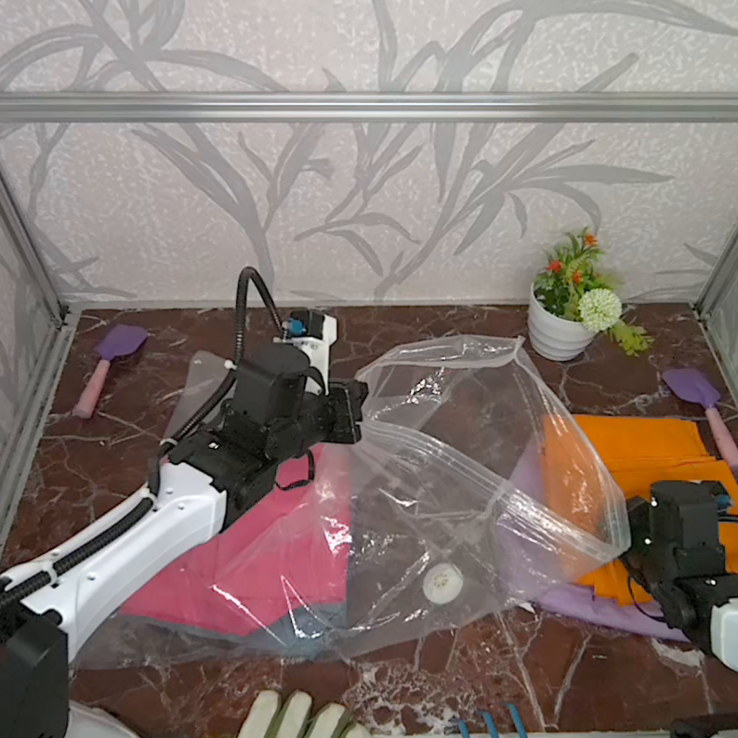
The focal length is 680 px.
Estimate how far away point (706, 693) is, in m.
0.822
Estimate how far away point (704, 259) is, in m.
1.202
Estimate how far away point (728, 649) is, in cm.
60.4
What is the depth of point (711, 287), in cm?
122.8
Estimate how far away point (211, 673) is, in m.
0.838
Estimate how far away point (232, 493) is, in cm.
59.1
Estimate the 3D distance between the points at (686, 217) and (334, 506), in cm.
76.7
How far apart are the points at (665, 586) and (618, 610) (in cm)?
19.9
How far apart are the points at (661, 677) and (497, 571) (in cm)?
29.3
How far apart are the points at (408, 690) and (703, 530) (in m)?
0.390
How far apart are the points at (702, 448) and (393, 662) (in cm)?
55.1
